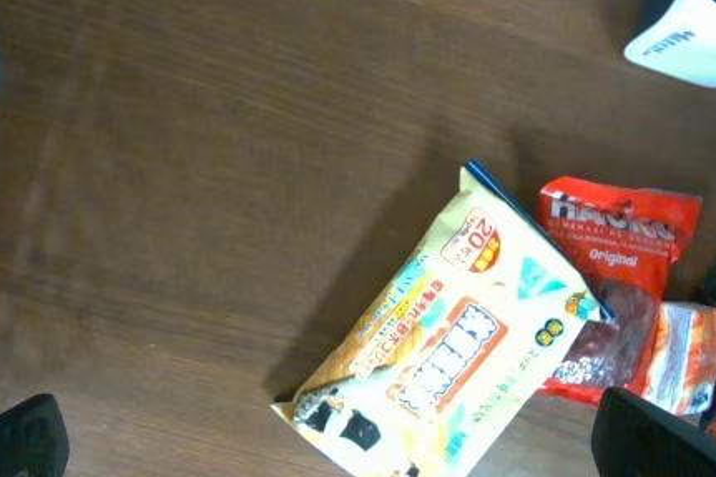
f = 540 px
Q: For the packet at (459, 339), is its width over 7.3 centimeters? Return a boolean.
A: True
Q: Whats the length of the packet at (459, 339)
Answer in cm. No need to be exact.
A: 20 centimeters
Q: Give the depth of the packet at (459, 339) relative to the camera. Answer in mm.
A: 345 millimeters
